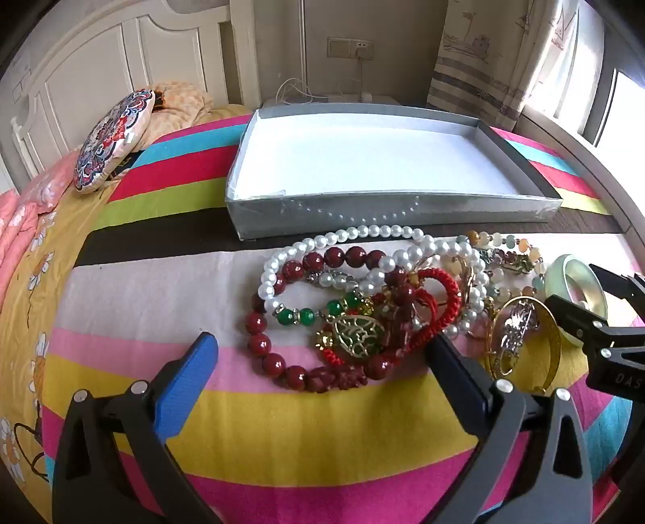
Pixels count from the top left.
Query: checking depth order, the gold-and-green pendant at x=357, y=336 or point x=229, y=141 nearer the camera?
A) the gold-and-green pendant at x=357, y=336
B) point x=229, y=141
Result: A) the gold-and-green pendant at x=357, y=336
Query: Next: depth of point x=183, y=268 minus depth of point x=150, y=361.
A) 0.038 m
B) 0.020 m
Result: A) 0.038 m
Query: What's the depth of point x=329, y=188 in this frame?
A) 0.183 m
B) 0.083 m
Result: A) 0.183 m
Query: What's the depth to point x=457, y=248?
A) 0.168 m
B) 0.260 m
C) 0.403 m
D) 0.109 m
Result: D) 0.109 m
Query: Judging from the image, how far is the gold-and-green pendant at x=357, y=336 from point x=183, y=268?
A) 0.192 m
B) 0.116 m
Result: B) 0.116 m
